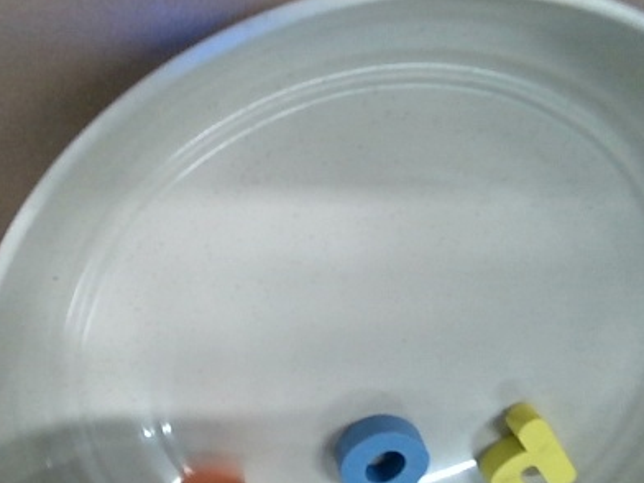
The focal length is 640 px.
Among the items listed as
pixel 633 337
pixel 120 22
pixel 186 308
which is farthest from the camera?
pixel 633 337

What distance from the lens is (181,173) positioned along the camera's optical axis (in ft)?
0.44

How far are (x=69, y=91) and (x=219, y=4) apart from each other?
0.116ft

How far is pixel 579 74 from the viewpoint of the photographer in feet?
0.45

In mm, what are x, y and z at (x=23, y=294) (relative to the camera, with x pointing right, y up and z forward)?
(-61, -11, 125)

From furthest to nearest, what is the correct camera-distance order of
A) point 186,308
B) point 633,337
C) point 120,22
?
point 633,337 → point 186,308 → point 120,22

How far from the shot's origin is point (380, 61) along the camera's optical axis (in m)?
0.13

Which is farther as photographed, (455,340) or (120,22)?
(455,340)

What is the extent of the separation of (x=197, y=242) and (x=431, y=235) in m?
0.06

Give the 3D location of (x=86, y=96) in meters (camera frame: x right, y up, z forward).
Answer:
(-0.049, 0.030, 0.131)

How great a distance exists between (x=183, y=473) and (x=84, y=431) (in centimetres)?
3.1

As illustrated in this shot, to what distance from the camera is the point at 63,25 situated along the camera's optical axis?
0.413 ft

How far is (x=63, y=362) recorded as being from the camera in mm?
143

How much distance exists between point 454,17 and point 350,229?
0.165 ft

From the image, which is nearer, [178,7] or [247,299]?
[178,7]

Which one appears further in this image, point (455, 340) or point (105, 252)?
point (455, 340)

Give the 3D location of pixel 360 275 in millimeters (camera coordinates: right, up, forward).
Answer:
(9, -8, 156)

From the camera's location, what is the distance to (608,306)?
171mm

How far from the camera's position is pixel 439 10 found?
0.12 meters

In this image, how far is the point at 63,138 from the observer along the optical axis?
0.438 feet

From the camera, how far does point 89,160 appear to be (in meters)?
0.11

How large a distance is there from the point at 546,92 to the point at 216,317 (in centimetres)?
8.9
